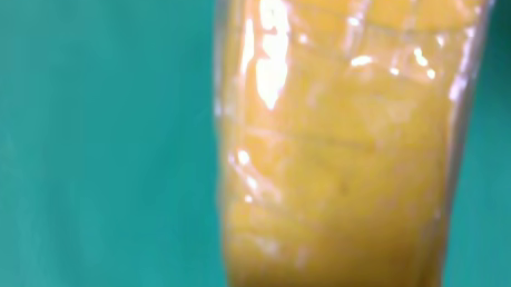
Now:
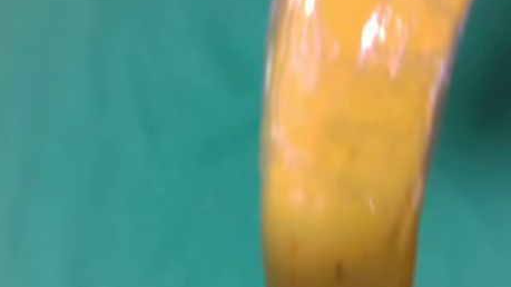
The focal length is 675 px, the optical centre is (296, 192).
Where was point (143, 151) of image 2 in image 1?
[120, 65]
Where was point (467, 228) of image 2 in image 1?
[505, 142]
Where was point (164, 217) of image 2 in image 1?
[151, 142]
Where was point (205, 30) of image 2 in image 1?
out of view
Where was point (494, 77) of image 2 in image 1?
out of view
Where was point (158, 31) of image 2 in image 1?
out of view
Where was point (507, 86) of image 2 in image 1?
out of view
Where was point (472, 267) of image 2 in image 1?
out of view
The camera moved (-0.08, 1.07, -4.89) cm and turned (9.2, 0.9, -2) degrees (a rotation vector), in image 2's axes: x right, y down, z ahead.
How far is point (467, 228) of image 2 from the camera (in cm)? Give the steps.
Same point in image 1: (505, 142)
Lens distortion: small
Corrected for the turn = (505, 142) rotated by (-9.2, -0.9, 2) degrees = (494, 258)
Disparity in y = 258 − 228 = 30 px
Pixels from centre = 258 − 192 = 66 px
Depth = (focal length × move down − pixels from centre × move ahead) ÷ disparity = (675 × 1.07 − 66 × (-4.89)) ÷ 30 = (722.25 − (-322.74)) ÷ 30 = 1044.99 ÷ 30 = 34.8 cm
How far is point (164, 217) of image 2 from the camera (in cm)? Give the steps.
Same point in image 1: (151, 142)
Lens distortion: small
Corrected for the turn = (151, 142) rotated by (-9.2, -0.9, 2) degrees = (140, 245)
Disparity in y = 245 − 217 = 28 px
Pixels from centre = 245 − 192 = 53 px
Depth = (focal length × move down − pixels from centre × move ahead) ÷ disparity = (675 × 1.07 − 53 × (-4.89)) ÷ 28 = (722.25 − (-259.17)) ÷ 28 = 981.42 ÷ 28 = 35.1 cm
